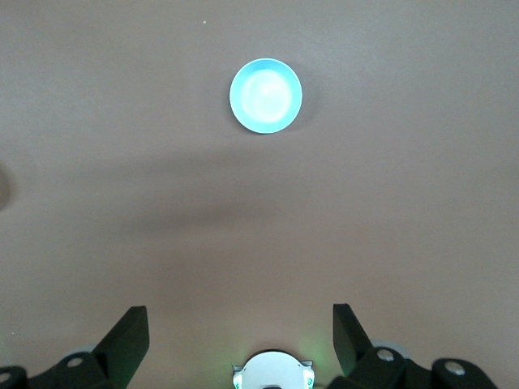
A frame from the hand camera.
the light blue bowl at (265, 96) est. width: 12.3 centimetres
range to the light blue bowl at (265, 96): 55.2 centimetres
